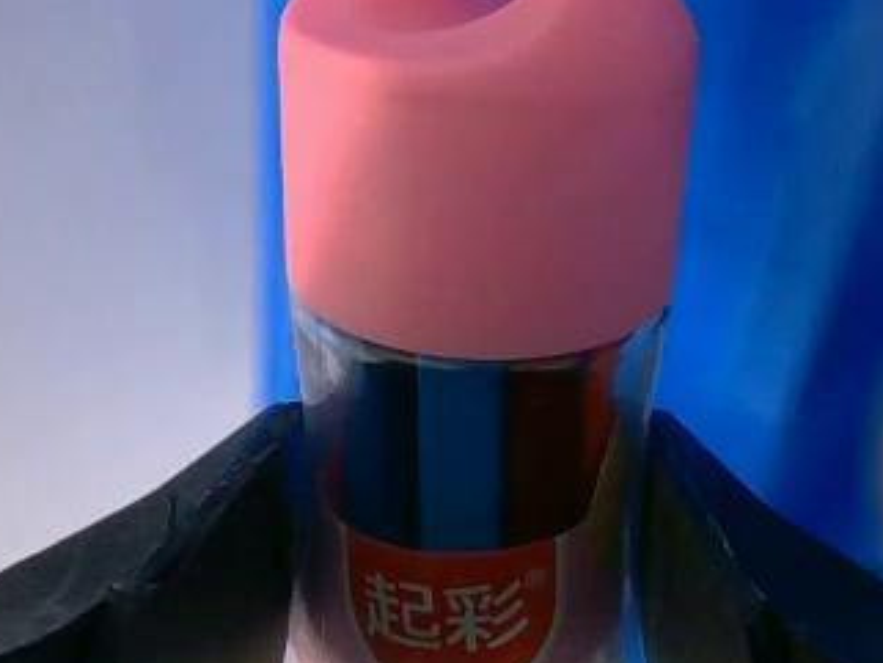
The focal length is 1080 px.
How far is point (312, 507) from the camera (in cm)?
12.7
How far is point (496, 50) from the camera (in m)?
0.100
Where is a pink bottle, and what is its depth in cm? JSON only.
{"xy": [482, 114], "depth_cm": 10.1}
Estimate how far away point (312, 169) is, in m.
0.109
